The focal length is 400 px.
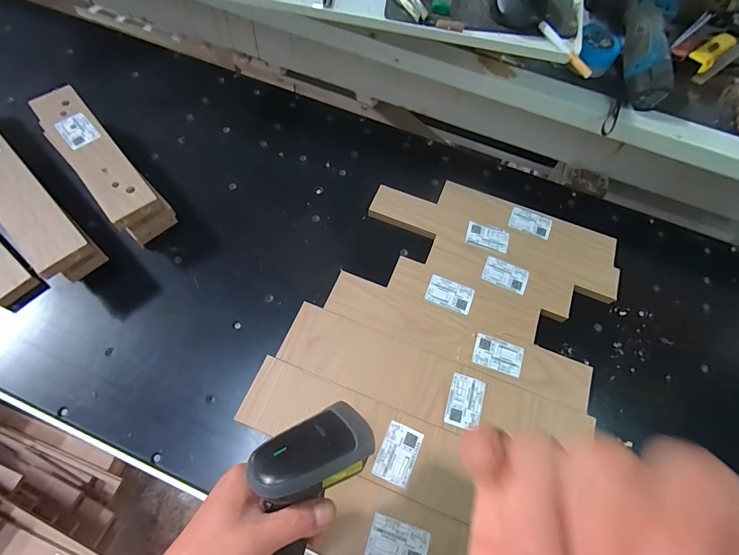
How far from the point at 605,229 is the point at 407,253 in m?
0.319

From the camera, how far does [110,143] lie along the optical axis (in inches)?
21.16

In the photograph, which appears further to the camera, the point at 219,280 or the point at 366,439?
the point at 219,280

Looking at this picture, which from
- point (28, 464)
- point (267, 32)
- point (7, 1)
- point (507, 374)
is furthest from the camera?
point (28, 464)

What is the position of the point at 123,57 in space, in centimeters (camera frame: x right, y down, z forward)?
(-44.4, -39.7, 71.4)

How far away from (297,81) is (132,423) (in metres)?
0.933

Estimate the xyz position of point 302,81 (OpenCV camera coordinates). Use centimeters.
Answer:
(-18.2, -53.2, 107.5)

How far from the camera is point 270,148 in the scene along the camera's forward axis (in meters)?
0.643

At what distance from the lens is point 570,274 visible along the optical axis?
55.5cm

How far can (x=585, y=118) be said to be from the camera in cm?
54.4

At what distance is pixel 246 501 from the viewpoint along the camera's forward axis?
302 mm

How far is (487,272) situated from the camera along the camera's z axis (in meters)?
0.549

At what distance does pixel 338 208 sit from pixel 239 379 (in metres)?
0.280

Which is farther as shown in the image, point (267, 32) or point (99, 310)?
point (267, 32)

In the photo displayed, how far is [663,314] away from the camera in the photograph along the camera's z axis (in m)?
0.553

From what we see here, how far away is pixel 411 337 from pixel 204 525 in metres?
0.292

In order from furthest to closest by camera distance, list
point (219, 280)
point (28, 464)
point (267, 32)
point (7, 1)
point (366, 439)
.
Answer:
point (28, 464)
point (267, 32)
point (7, 1)
point (219, 280)
point (366, 439)

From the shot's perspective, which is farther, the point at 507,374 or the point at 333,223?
the point at 333,223

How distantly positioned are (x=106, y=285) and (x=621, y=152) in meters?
1.012

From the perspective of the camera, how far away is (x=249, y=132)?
2.141ft

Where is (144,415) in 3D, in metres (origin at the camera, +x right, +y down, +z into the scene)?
(-0.264, 0.162, 0.463)

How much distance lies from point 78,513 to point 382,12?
1.279m

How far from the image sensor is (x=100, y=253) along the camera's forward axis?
510 mm
